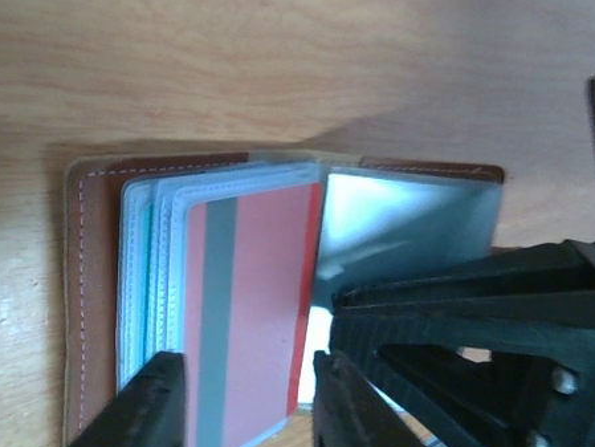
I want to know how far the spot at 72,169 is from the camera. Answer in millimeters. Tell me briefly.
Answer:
Estimated at 120 mm.
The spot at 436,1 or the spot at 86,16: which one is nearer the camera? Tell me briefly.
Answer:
The spot at 86,16, it seems.
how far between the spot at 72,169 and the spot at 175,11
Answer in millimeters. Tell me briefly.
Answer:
I get 48 mm.
